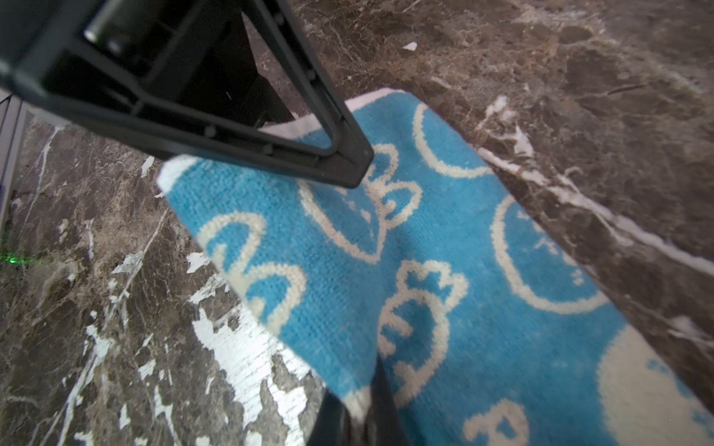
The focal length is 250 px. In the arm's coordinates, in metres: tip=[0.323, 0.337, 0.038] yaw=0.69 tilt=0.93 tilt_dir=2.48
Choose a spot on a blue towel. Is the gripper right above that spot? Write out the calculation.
Blue towel: pixel (444, 251)
Going straight down, the gripper lands at: (352, 366)
Gap right in the image ≈ 0.041 m
Gap up in the image ≈ 0.044 m
Image right, in the arm's axes = (cos(yaw), sin(yaw)) = (cos(0.69), sin(0.69)) = (0.771, 0.637)
Image up, in the arm's axes = (-sin(yaw), cos(yaw)) = (-0.637, 0.771)
Move = gap right · image right + gap up · image up = 0.041 · (0.771, 0.637) + 0.044 · (-0.637, 0.771) = (0.004, 0.060) m
New position = tip + move = (0.323, 0.337) + (0.004, 0.060) = (0.327, 0.397) m
Length of the move = √(0.004² + 0.060²) = 0.060 m
Lined up (within 0.02 m)? 0.060 ≥ 0.02, so no
